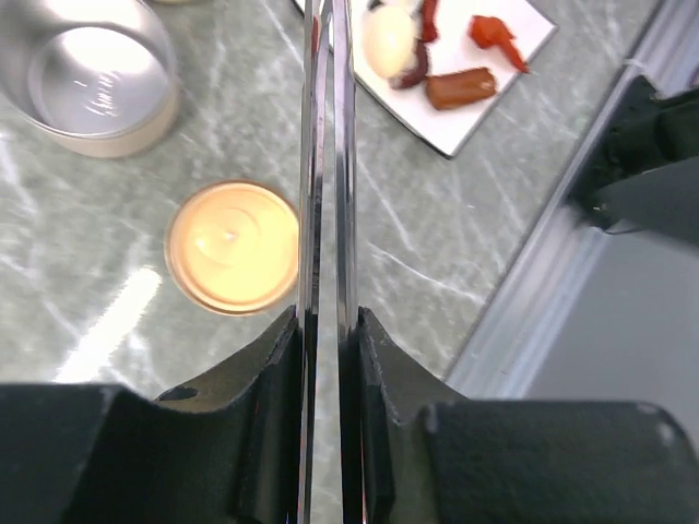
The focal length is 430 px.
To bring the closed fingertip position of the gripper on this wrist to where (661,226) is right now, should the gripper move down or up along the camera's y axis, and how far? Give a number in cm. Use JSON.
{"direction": "up", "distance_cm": 3.2}

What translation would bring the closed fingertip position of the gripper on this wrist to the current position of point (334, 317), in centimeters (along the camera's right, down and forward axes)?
(-0.7, 3.2, 25.4)

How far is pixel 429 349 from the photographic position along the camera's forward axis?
0.43 metres

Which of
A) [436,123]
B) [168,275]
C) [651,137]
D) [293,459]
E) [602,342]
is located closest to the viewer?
[293,459]

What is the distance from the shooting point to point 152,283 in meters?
0.36

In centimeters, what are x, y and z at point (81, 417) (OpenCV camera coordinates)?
(-2.2, 1.2, 3.4)

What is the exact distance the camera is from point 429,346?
1.420ft

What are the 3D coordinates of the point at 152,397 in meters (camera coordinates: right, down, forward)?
(-0.163, 0.111, 0.354)

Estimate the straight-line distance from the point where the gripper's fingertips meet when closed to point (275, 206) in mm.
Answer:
228

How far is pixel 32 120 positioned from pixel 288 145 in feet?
0.64

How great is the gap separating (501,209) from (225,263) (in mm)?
297

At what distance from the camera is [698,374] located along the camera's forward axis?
0.55 m

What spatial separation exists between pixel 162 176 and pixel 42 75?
115mm

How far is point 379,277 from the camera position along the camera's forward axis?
41.8 centimetres

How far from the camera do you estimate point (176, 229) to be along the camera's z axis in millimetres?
337

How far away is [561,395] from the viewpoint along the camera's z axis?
480 mm

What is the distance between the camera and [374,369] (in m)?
0.09

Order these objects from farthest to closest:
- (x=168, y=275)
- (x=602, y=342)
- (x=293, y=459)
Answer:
(x=602, y=342)
(x=168, y=275)
(x=293, y=459)

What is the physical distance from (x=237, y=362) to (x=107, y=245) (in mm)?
310

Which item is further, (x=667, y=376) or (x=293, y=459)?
(x=667, y=376)

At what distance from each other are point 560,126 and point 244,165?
36.5 cm

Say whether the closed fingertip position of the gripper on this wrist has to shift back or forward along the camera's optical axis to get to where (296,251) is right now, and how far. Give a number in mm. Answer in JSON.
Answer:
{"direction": "forward", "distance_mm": 221}

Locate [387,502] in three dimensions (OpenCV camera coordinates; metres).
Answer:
(0.006, 0.039, 0.070)

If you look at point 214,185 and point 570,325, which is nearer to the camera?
point 214,185

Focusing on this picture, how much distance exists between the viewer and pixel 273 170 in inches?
15.38

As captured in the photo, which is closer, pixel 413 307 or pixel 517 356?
pixel 413 307

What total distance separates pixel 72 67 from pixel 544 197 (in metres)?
0.47
